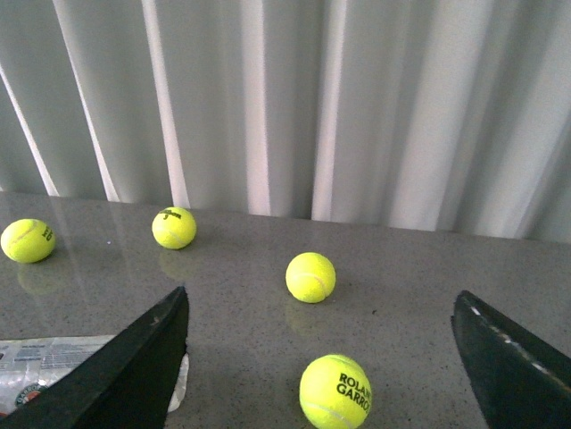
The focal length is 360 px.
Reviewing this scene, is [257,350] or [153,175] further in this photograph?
[153,175]

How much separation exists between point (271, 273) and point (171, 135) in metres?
0.30

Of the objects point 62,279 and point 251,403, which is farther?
point 62,279

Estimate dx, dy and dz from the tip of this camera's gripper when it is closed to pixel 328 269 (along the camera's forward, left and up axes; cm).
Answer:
(36.5, -4.8, -4.4)

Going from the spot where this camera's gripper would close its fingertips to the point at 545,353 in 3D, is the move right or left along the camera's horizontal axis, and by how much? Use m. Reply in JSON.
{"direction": "right", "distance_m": 0.045}

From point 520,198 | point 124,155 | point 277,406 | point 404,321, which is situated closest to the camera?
point 277,406

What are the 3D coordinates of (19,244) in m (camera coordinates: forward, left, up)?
(0.519, 0.393, -0.038)

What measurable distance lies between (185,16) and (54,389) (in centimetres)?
59.2

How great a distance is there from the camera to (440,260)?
57.9cm

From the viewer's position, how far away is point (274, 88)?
561mm

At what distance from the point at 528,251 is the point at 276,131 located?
18.85 inches

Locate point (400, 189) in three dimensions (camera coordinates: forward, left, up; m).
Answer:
(0.649, -0.209, 0.054)

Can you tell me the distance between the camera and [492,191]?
0.63 meters

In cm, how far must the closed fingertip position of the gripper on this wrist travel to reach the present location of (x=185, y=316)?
3.6

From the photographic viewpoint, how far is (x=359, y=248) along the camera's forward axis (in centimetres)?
60.0

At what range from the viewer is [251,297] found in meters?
0.49

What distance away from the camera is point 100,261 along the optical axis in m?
0.56

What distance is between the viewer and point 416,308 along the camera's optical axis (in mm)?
481

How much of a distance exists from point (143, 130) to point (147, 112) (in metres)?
0.04

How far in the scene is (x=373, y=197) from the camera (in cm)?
67.7

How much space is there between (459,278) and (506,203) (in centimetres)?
18.7

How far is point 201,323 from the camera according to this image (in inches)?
17.80

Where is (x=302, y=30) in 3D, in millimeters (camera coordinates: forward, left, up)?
(539, -26, 286)

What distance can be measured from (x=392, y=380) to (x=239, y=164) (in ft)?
1.50

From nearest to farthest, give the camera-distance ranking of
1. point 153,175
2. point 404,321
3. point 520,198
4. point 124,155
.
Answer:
point 404,321, point 520,198, point 124,155, point 153,175

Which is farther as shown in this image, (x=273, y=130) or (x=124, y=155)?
(x=124, y=155)

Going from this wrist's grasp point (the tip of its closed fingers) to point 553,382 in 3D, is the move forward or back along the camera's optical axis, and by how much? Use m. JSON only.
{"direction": "back", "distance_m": 0.033}
